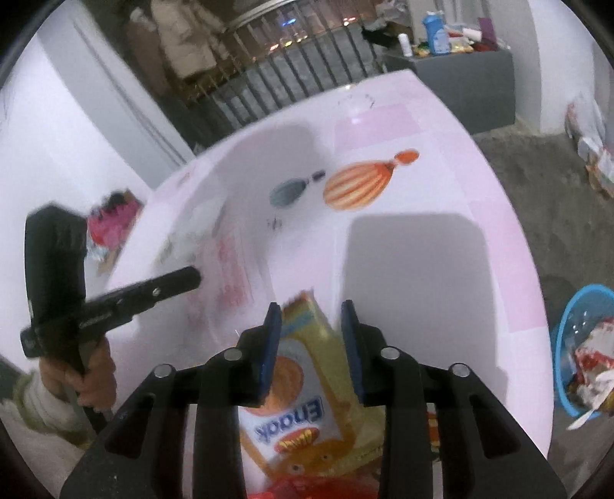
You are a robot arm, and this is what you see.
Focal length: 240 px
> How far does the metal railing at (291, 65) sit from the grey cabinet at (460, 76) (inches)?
approx. 65.6 inches
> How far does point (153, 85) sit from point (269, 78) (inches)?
approx. 42.1 inches
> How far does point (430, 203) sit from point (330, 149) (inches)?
approx. 6.3 inches
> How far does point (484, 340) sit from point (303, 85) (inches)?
approx. 93.1 inches
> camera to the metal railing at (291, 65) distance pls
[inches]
approx. 64.8 inches
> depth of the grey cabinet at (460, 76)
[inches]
approx. 22.9 inches
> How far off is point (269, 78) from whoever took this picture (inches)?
approx. 68.7 inches
